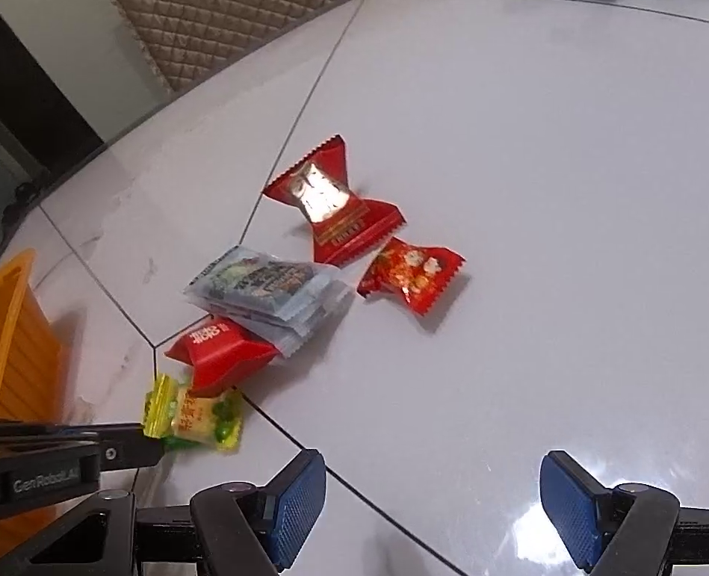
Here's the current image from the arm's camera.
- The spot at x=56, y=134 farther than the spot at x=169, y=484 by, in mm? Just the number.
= 2510
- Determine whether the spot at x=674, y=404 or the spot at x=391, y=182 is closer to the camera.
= spot at x=674, y=404
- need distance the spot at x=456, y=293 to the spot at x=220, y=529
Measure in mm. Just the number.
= 186
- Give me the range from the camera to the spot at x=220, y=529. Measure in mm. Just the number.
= 81
